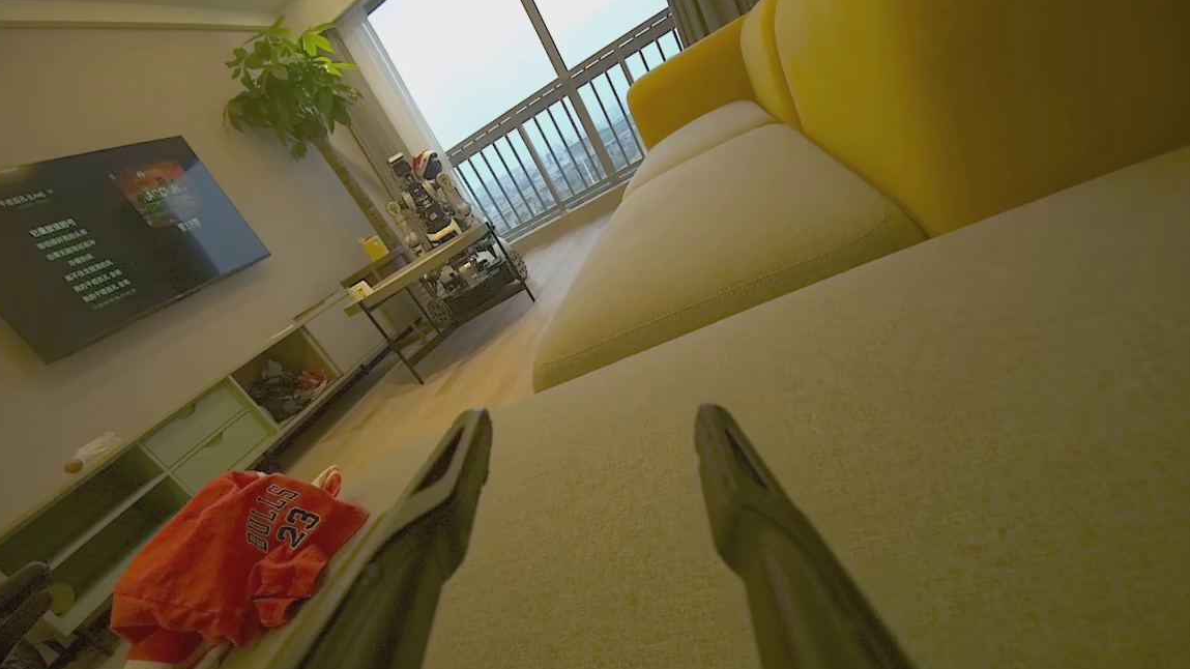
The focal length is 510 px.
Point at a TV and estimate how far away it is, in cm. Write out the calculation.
Position in the image: (87, 238)
Endpoints: (54, 158), (134, 321)
Size in the image = √((134 - 54)² + (321 - 158)²) = 182 px
Real size ≈ 78.3 cm
Distance from the camera = focal length × real size / size in the image = 510 × 78.3 / 182 = 219.4 cm
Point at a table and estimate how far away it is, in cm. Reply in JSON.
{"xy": [398, 281], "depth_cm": 231.7}
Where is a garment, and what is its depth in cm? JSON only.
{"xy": [222, 564], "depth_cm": 41.6}
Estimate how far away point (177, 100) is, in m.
2.738
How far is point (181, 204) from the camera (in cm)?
252.4
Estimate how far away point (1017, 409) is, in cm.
23.6
